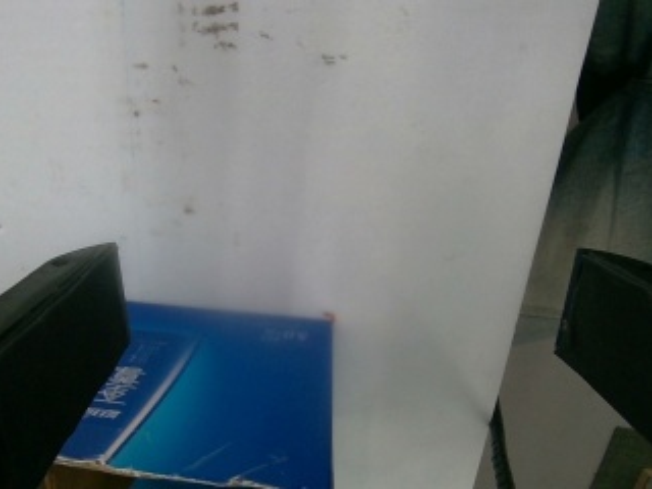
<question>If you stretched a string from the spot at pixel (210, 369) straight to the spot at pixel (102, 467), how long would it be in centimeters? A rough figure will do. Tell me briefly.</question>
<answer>Around 9 centimetres.</answer>
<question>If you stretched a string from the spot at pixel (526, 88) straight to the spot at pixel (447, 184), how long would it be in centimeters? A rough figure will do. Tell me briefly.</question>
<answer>Around 8 centimetres.</answer>
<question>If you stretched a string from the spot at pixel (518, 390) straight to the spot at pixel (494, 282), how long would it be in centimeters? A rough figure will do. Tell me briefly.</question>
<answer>Around 89 centimetres.</answer>
